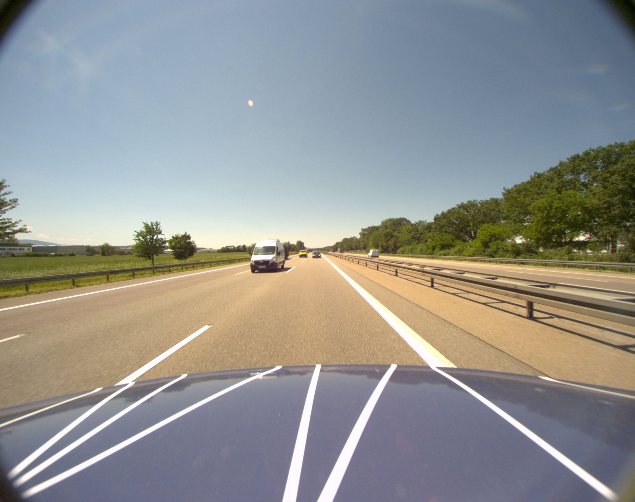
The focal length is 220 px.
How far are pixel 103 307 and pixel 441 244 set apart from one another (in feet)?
169

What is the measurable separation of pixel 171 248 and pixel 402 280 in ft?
106

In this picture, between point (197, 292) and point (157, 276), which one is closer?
point (197, 292)

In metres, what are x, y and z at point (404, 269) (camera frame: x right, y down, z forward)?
(4.00, 0.77, 10.34)

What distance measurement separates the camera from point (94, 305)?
7996 millimetres

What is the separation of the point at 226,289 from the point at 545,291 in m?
13.2

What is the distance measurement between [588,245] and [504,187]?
2081cm

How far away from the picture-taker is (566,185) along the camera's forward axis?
32.3m

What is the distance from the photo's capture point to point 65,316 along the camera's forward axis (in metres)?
6.56

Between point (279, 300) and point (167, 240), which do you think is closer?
point (279, 300)

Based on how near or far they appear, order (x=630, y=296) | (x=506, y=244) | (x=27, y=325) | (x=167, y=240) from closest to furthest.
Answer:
(x=27, y=325)
(x=630, y=296)
(x=167, y=240)
(x=506, y=244)

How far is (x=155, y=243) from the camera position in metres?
25.8

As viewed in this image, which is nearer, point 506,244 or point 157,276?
point 157,276

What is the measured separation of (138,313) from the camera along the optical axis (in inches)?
258

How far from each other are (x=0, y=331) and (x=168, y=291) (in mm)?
4937

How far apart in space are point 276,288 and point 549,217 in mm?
35971

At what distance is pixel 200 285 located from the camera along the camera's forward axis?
1222cm

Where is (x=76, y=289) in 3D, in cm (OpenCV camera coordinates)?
(-1304, 193, 1200)

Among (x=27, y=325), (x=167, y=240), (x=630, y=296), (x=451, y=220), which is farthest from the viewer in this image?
(x=451, y=220)

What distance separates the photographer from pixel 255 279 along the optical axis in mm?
13695

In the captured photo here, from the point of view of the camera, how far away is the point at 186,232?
31686 millimetres

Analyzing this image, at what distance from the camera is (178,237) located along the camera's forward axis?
3169 cm

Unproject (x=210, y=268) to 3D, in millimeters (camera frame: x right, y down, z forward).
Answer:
(-12789, 1705, 26408)
